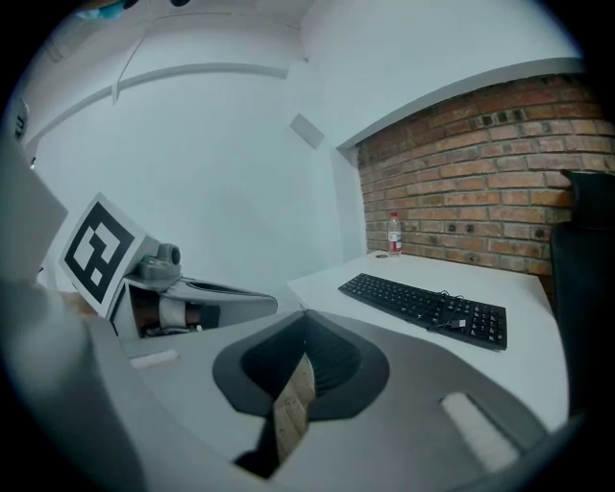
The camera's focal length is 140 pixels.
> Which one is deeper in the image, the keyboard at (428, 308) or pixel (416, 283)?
pixel (416, 283)
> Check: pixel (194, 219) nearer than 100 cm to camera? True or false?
true
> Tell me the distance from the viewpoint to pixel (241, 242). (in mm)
About 729 mm.
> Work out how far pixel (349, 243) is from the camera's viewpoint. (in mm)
Approximately 877 mm.
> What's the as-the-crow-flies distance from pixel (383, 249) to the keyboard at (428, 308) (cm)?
It comes to 59.2 cm.
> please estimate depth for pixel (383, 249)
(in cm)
Somewhere near 80.5 cm.
